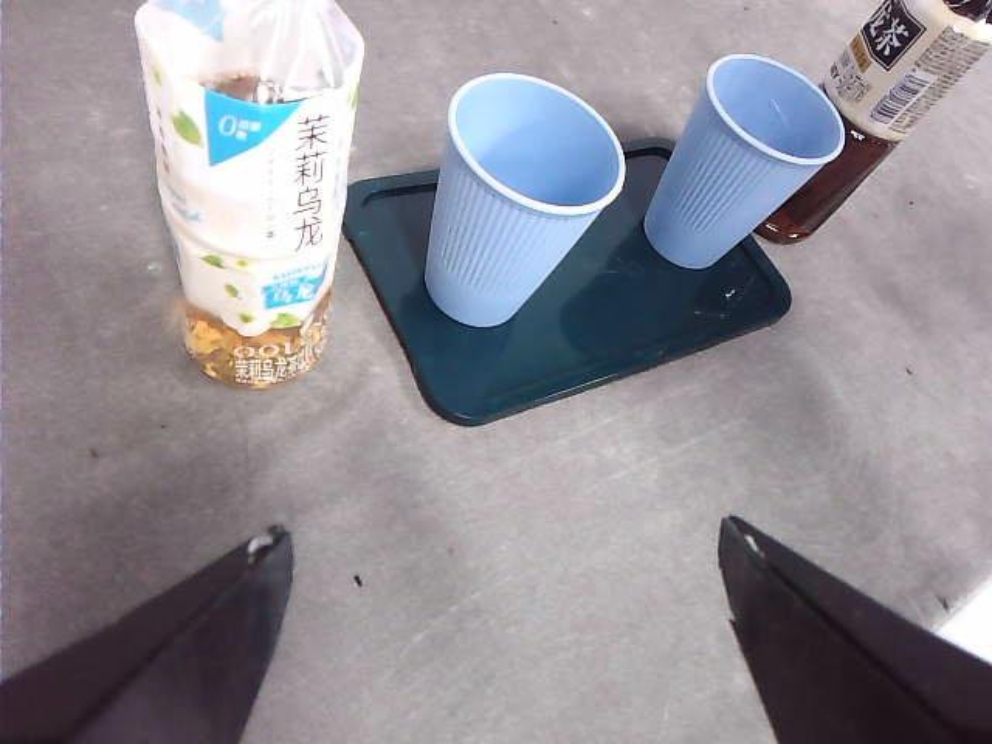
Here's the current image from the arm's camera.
In the camera's frame, moving the dark tea bottle seen at (915, 47) to where the blue cup seen at (729, 185) is takes 9cm left, 7cm down and 2cm forward.
Since the tray seen at (617, 310) won't move, the dark tea bottle seen at (915, 47) must go to the left in the image to meet it.
Along the image's vertical axis, the dark tea bottle seen at (915, 47) is displaced from the tray seen at (617, 310) in this direction: up.
